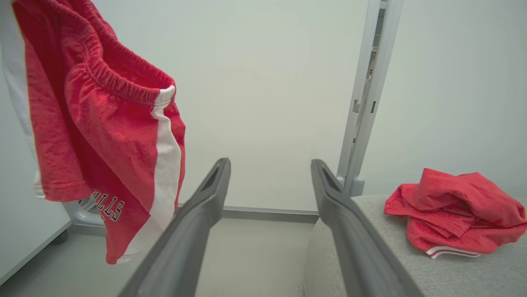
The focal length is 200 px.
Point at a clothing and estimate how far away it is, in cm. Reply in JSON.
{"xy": [467, 220], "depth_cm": 25.1}
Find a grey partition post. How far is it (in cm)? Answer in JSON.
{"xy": [376, 277], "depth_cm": 5.5}
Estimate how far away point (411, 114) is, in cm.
57.1
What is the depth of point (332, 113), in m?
0.59
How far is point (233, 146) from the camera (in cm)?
65.3
